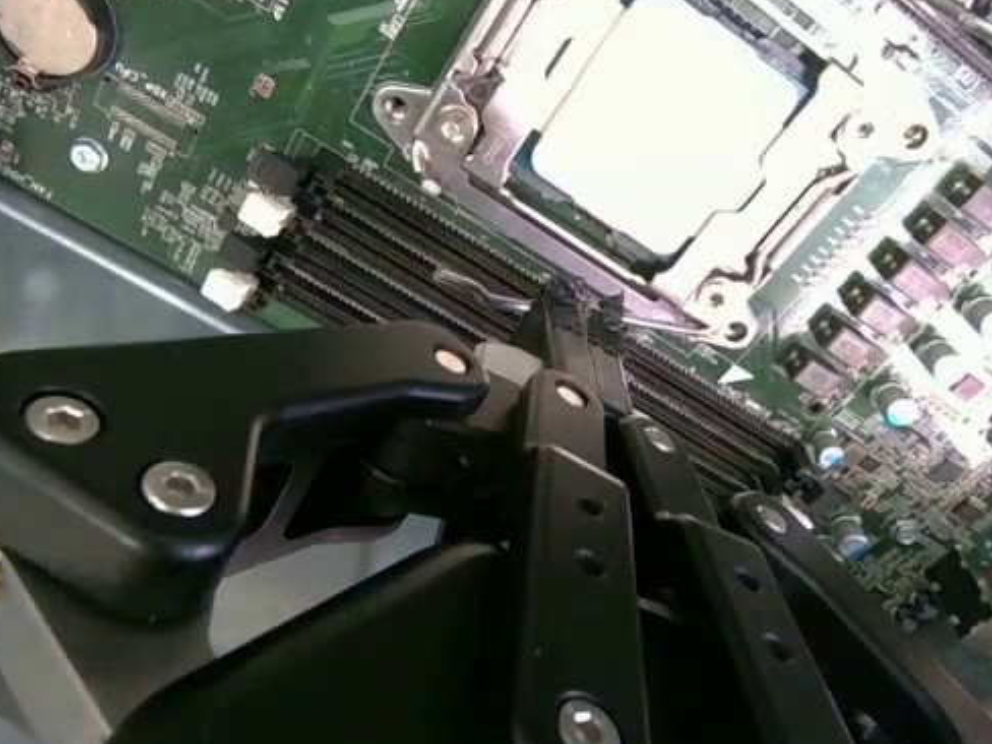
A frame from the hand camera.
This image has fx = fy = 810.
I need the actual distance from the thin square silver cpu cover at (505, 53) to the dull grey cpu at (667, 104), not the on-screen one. 3.3 cm.
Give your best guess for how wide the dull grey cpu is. 4.3 cm.
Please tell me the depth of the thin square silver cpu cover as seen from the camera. 15.7 cm.
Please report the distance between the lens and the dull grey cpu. 15.9 cm.
